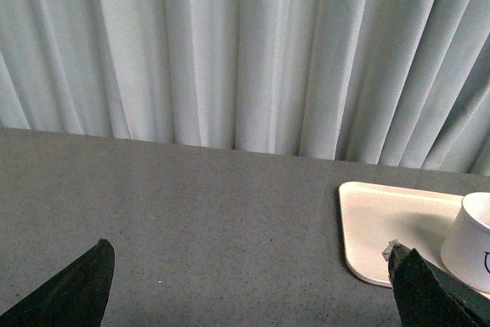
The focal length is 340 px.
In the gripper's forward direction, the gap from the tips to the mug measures 221 mm.
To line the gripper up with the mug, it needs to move 280 mm right.
